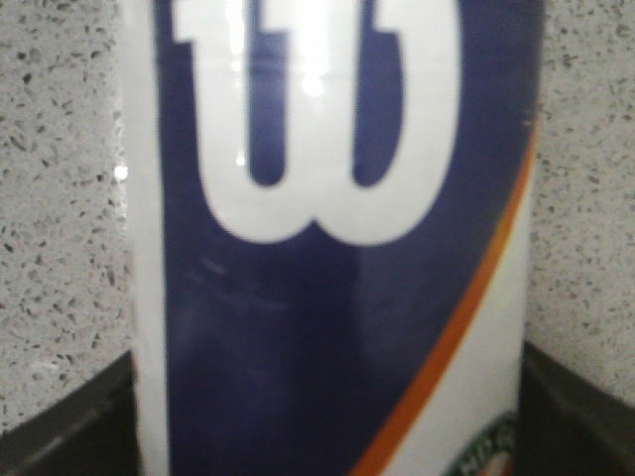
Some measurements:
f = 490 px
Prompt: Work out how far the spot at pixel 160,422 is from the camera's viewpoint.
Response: The depth is 0.079 m.

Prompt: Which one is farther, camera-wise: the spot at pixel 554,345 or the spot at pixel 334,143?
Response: That's the spot at pixel 554,345.

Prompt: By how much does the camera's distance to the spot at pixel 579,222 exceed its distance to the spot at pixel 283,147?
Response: It's 0.080 m farther away.

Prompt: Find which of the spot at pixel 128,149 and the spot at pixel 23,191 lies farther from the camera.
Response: That's the spot at pixel 23,191.

